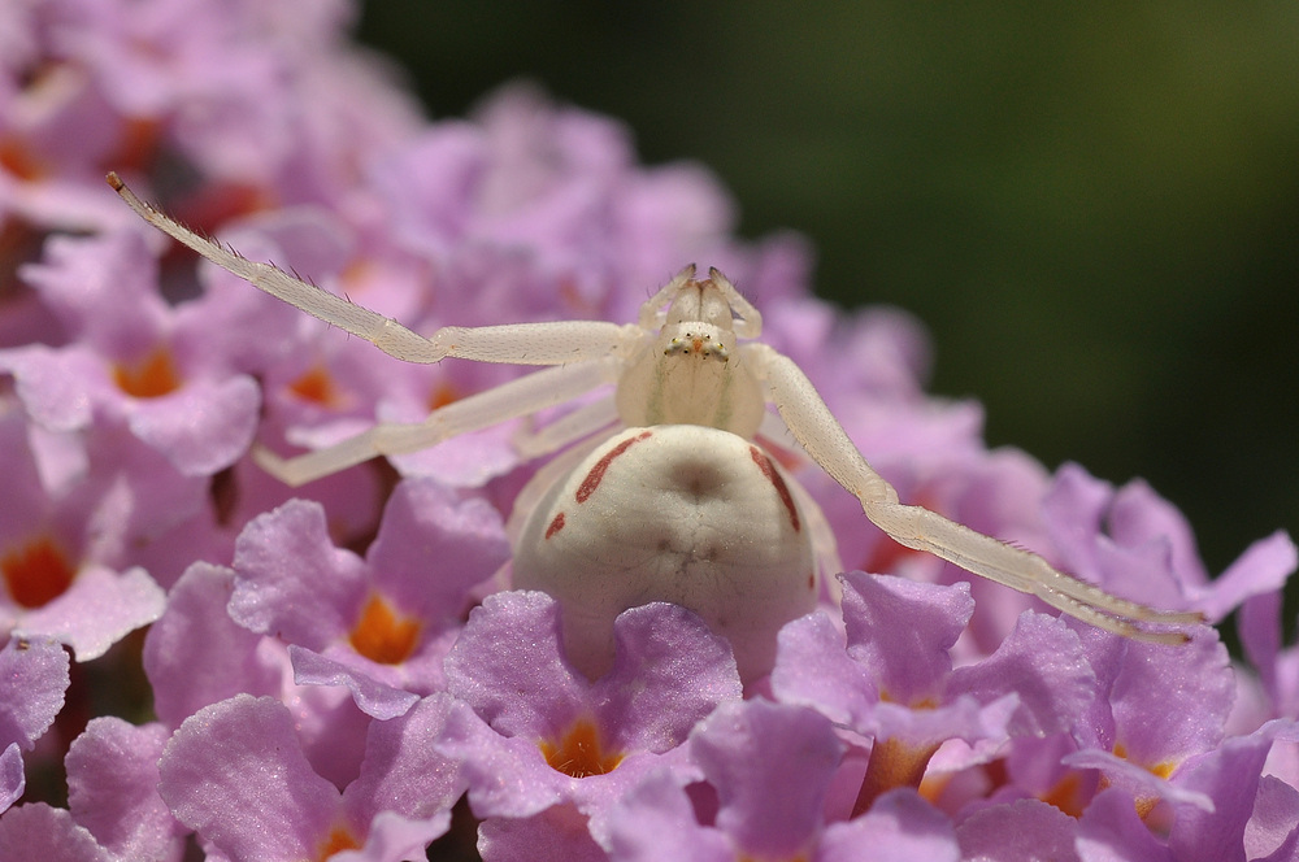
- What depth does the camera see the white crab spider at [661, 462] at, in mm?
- The camera is 44 millimeters from the white crab spider at [661, 462].
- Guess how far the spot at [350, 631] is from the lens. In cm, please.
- Estimated at 4.5 centimeters.
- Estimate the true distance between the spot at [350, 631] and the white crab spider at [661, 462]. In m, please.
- I get 0.008 meters.
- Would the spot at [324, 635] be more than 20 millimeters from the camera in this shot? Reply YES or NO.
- YES.
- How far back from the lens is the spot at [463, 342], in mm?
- Depth: 48 millimeters.
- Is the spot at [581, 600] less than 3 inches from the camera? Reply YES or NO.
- YES.
